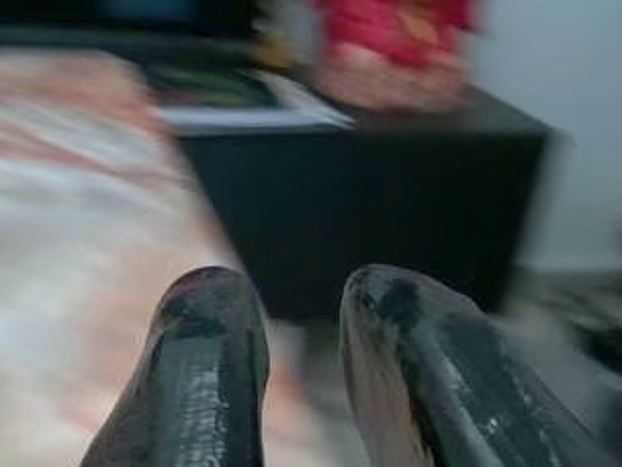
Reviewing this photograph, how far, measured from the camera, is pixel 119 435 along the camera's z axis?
0.07 metres

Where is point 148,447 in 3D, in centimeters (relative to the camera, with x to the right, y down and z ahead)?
(-1.3, 1.7, 6.4)

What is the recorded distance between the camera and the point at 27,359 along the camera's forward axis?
1.010ft

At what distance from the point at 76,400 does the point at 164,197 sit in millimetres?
202

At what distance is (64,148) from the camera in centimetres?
53.3

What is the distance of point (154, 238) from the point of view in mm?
422

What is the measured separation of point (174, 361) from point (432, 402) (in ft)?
0.07

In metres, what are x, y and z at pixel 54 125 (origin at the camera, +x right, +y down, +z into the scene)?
(-0.182, -0.076, 0.574)

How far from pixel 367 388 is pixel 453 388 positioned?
0.02 meters

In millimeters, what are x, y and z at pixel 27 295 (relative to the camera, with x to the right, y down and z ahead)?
(-123, 27, 351)

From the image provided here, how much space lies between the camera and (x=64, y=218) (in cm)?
43.1

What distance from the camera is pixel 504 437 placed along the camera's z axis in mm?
67

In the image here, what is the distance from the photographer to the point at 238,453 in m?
0.06

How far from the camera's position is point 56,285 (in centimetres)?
36.2

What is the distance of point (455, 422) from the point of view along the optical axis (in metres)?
0.07

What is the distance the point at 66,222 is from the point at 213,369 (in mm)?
376
